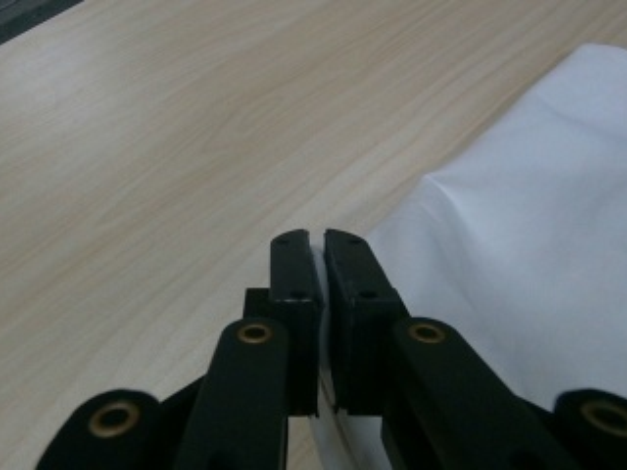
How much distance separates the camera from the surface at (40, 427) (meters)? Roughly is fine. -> 0.19m.
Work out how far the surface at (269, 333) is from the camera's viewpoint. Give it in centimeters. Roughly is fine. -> 7cm.
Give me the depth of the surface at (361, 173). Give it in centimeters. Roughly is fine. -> 25cm.
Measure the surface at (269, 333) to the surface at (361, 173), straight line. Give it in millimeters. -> 187mm.
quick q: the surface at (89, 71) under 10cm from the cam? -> No.
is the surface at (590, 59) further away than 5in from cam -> Yes.
